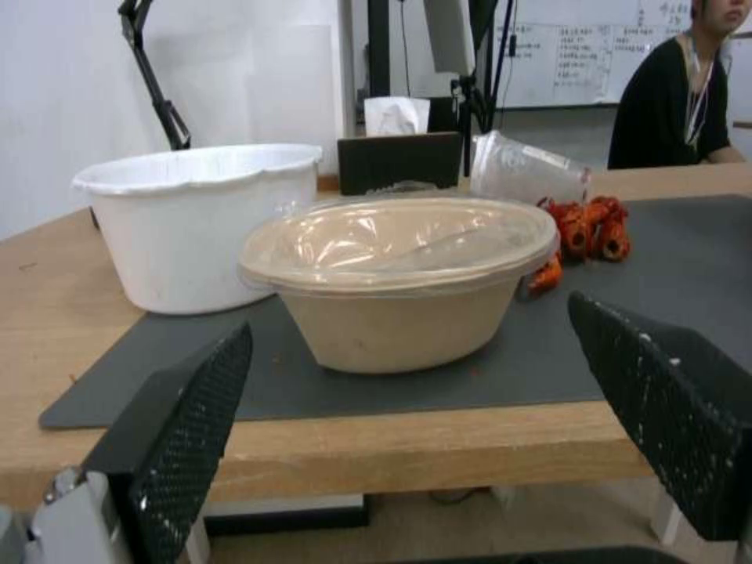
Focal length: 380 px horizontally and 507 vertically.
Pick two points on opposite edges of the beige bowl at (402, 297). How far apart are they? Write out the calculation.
True size: about 12.9 cm
Edge pixels: (396, 198), (407, 371)
Apparent size = sqrt((407 - 396)^2 + (371 - 198)^2) = 173 px
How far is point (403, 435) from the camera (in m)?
0.20
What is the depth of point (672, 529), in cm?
101.8
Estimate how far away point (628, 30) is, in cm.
235.9
